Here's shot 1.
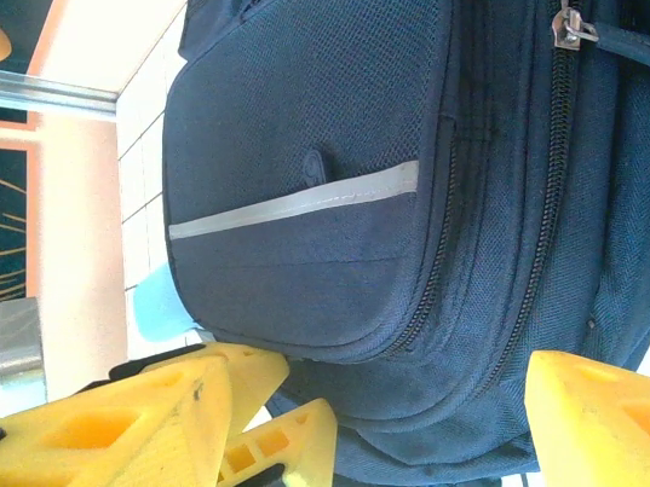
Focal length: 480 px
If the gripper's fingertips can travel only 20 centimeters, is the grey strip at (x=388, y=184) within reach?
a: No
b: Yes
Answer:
b
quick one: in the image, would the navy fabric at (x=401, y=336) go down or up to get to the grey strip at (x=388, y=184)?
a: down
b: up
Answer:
b
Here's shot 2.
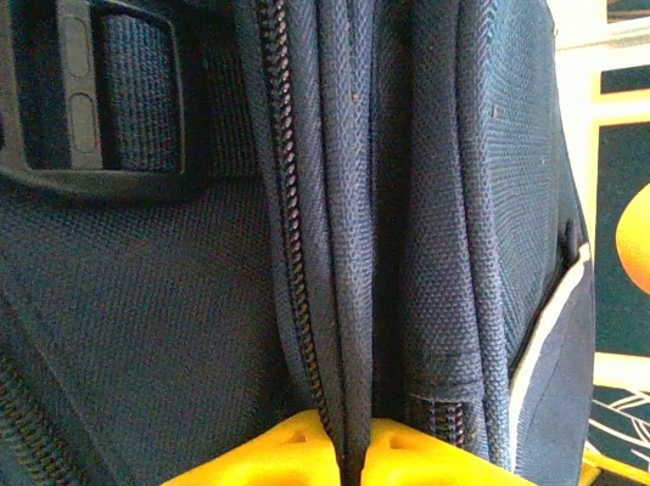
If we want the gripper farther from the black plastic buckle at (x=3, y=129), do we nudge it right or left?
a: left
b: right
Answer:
b
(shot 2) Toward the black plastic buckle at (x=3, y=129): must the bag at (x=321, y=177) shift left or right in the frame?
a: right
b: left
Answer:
b
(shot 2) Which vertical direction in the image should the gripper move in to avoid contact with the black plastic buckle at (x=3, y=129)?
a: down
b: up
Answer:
a
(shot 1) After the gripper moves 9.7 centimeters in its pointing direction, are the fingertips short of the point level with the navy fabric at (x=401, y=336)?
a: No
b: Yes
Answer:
a
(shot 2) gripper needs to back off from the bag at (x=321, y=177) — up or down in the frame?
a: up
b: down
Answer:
b
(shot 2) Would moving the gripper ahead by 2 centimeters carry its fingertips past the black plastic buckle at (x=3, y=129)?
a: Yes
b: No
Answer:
a
